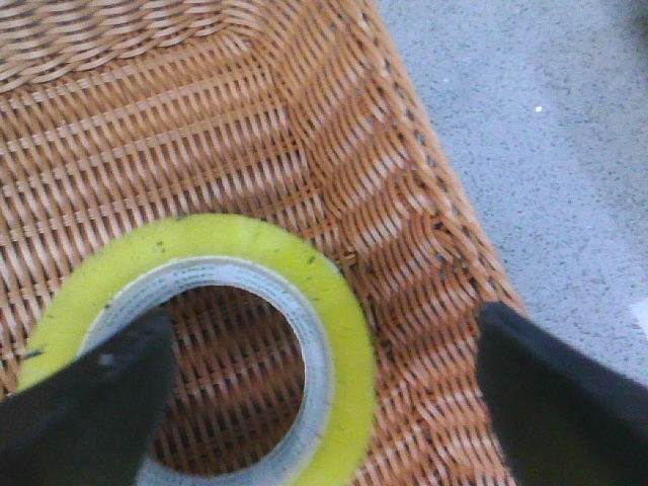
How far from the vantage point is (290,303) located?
18.1cm

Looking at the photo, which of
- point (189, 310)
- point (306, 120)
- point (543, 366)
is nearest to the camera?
point (543, 366)

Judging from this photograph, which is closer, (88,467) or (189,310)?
(88,467)

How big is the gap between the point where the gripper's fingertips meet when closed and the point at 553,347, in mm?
50

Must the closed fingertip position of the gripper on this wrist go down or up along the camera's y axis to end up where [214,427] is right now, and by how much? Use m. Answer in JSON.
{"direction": "down", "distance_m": 0.054}

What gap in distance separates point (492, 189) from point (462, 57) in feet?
0.28

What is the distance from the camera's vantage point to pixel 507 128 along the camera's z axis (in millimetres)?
296

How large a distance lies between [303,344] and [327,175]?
92 mm

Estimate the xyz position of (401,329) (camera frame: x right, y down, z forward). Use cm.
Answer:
(3.5, 4.9, 22.8)

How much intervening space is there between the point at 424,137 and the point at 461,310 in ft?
0.23

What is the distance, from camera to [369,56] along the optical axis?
0.694ft

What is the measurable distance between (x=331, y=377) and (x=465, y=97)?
194 mm

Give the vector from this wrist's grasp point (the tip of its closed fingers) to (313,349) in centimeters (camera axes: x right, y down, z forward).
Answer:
(-0.4, 1.3, 6.3)

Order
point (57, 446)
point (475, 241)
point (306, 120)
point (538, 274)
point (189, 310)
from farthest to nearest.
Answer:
point (538, 274), point (306, 120), point (189, 310), point (475, 241), point (57, 446)

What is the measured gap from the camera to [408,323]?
224 mm

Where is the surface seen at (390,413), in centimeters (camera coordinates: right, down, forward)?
(3.0, 8.7, 22.9)

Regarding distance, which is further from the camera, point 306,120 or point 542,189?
point 542,189

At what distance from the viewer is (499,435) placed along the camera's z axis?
0.348ft

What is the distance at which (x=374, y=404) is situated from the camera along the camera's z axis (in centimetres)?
17.8

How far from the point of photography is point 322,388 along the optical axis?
0.573ft

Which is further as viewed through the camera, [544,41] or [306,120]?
[544,41]

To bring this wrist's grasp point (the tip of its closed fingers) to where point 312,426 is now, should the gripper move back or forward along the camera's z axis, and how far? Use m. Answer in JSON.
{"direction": "forward", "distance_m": 0.054}

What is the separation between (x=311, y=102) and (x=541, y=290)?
159 mm

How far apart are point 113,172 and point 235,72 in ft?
0.26

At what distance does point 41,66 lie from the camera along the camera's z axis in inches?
9.23

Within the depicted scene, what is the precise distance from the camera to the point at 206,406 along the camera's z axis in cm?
21.5

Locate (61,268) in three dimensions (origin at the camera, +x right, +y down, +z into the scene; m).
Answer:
(-0.115, 0.020, 0.219)
